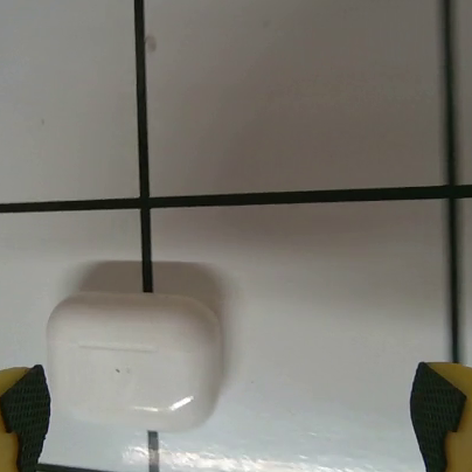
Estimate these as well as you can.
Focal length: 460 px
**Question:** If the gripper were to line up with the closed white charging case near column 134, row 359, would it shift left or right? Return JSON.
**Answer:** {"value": "left"}

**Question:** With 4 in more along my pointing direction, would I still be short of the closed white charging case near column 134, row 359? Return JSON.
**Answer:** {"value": false}

